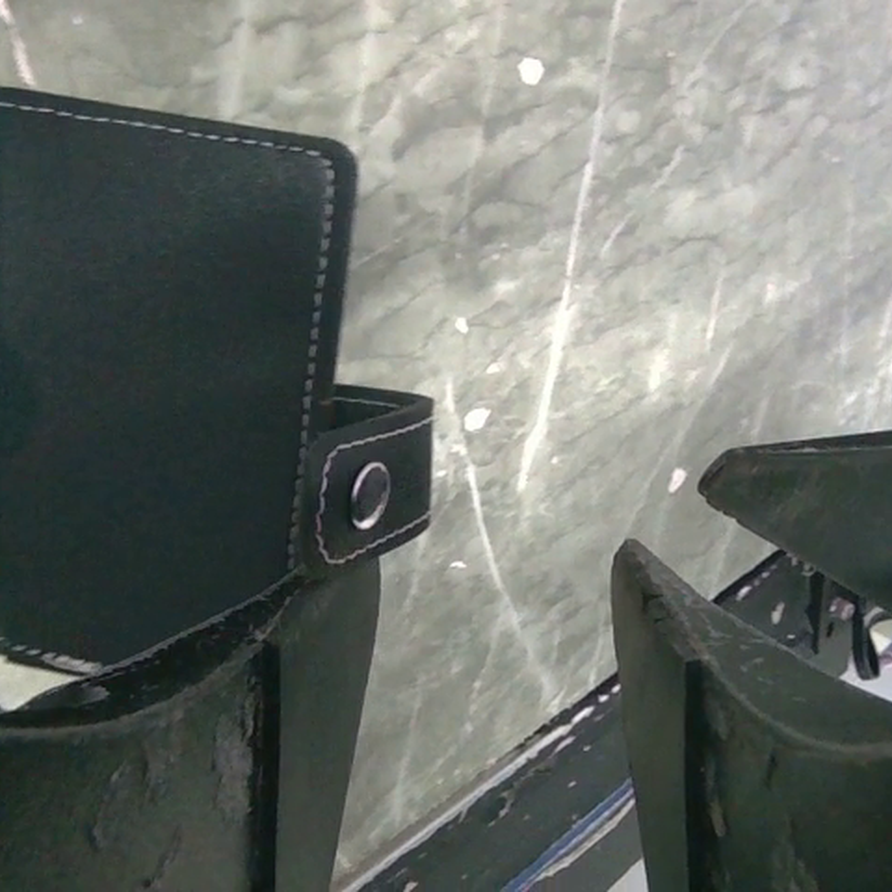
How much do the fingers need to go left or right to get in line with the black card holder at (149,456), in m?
left 0.057 m

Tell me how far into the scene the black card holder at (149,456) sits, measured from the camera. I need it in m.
approximately 0.134 m

